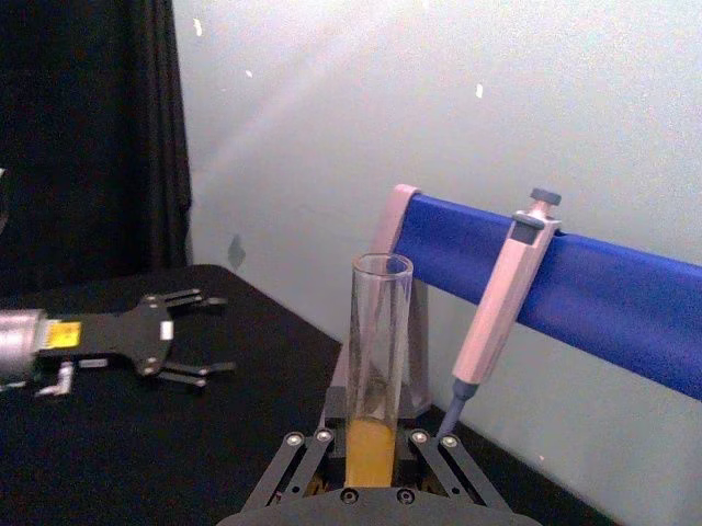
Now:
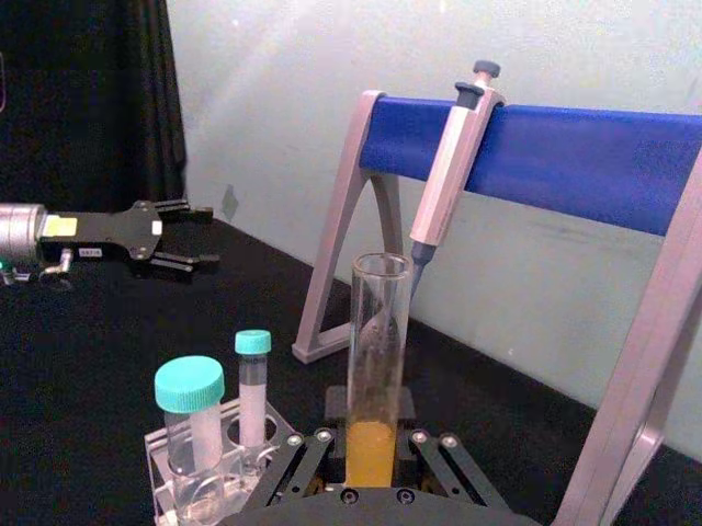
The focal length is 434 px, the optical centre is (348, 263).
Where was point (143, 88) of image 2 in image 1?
[150, 130]
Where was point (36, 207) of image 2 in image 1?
[36, 314]
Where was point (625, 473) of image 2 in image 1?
out of view
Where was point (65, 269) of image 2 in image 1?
[65, 389]
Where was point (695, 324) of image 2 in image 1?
out of view
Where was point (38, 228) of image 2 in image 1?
[36, 339]
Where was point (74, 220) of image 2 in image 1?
[76, 326]
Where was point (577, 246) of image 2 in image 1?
hidden
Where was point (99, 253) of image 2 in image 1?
[102, 363]
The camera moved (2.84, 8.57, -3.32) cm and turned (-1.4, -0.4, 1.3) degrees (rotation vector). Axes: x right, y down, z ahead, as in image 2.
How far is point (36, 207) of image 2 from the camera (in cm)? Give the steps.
In image 1: (36, 314)
Lens distortion: small
Without the rotation = (36, 314) rotated by (1.4, 0.4, -1.3) degrees = (43, 310)
Parallax in y = 310 − 207 = 103 px
Pixels from centre = 310 − 263 = 47 px
Depth = (focal length × move down − pixels from centre × move ahead) / parallax = (434 × 8.57 − 47 × (-3.32)) / 103 = (3719.38 − (-156.04)) / 103 = 3875.42 / 103 = 37.6 cm
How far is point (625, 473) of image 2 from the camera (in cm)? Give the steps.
In image 1: out of view, so can't triangulate
Depth ≈ 32.1 cm
